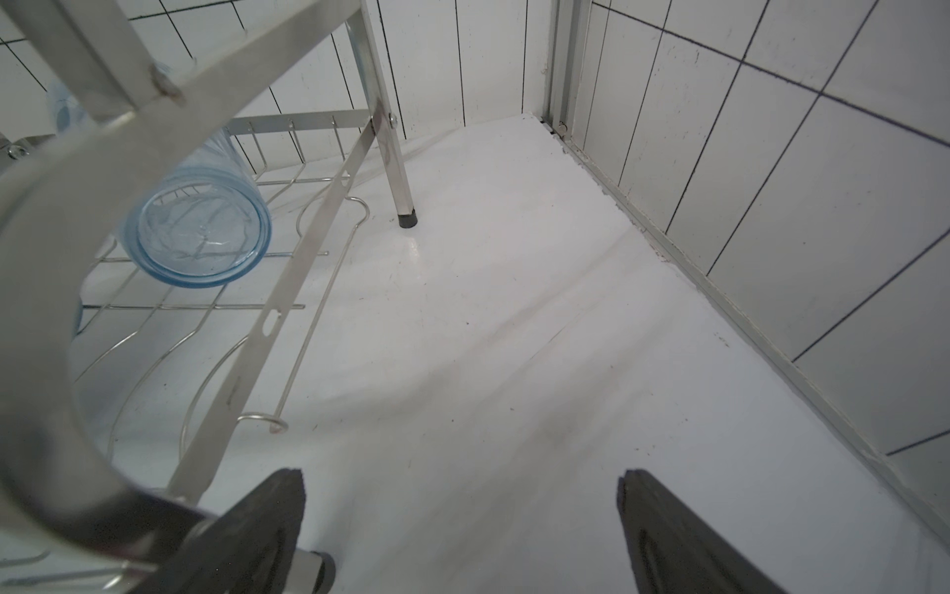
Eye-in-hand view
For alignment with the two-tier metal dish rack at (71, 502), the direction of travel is left.
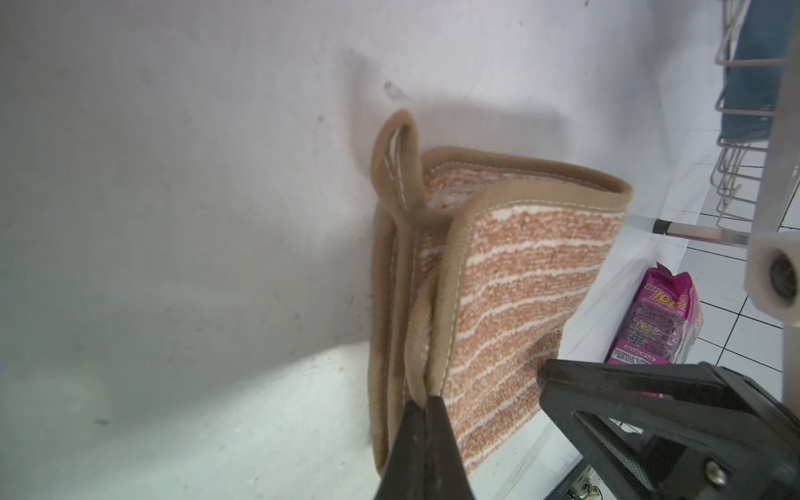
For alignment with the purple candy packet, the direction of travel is right.
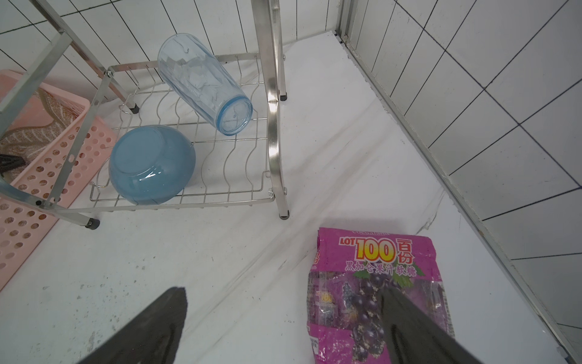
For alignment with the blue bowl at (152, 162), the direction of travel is left.
